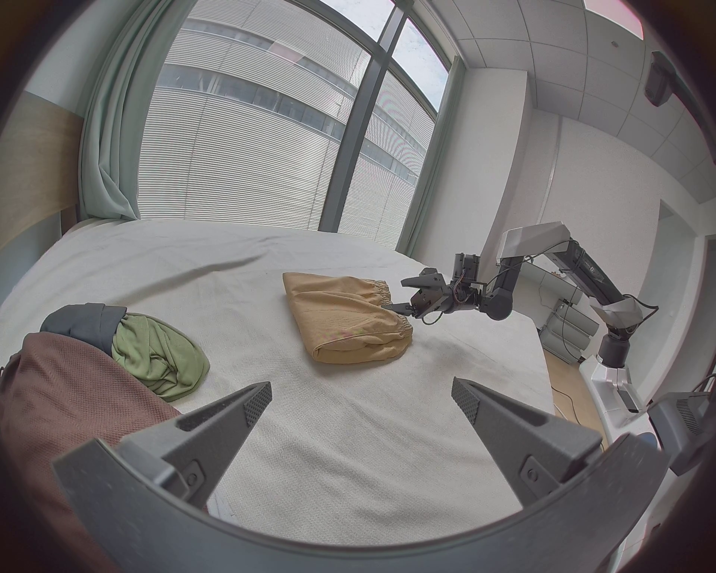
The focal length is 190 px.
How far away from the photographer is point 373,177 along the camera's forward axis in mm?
1555

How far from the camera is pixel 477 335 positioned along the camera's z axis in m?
0.50

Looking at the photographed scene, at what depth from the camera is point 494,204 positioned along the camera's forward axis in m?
1.60

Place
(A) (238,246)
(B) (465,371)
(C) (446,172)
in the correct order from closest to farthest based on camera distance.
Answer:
(B) (465,371) < (A) (238,246) < (C) (446,172)

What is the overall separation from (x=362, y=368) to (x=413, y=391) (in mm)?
90

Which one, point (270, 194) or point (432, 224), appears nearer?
point (270, 194)

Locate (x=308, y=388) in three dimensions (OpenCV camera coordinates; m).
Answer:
(-0.064, 0.132, 0.232)

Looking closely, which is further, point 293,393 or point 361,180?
point 361,180

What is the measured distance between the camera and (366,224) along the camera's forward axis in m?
1.75

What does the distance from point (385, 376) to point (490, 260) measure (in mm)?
2592

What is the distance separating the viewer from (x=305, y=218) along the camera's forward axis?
1.37 meters

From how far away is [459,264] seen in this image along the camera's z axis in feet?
1.22

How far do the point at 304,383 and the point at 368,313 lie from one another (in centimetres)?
17.3

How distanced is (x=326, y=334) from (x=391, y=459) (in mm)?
184

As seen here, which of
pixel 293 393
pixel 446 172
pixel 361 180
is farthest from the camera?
pixel 446 172

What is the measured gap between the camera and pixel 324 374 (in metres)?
0.26

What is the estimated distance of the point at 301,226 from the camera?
1.38m

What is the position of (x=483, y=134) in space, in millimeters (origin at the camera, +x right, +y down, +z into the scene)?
(1345, -1625, 1487)

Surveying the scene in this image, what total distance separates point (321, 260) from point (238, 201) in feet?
2.42

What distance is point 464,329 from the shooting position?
514 millimetres

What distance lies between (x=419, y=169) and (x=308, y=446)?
2.36 meters

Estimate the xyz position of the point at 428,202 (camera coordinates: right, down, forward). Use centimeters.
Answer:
(76.8, -92.4, 193.3)

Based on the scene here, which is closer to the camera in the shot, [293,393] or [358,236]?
[293,393]
